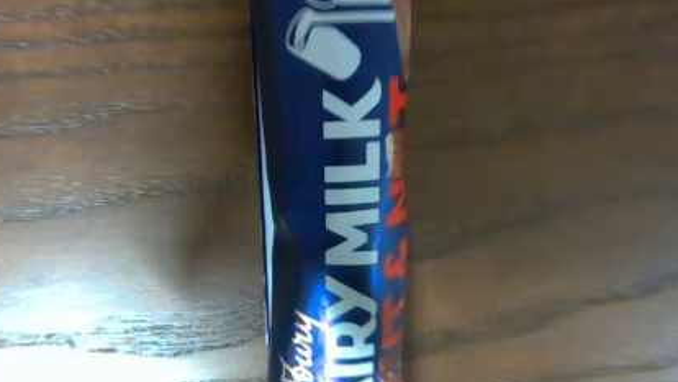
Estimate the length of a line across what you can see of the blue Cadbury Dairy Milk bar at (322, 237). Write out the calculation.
Actual span ~ 2.6 cm
Opposite edges: (265, 238), (407, 237)
Apparent span = sqrt((407 - 265)**2 + (238 - 237)**2) = 142 px
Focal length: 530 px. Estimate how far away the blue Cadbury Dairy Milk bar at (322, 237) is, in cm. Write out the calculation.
Depth = focal length * actual span / apparent span = 530 * 2.6 / 142 = 9.7 cm
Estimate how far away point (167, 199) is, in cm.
11.6
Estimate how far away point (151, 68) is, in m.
0.109
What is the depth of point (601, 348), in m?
0.129
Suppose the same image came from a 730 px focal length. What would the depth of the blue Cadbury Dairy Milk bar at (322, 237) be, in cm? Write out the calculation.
Depth = focal length * actual span / apparent span = 730 * 2.6 / 142 = 13.4 cm
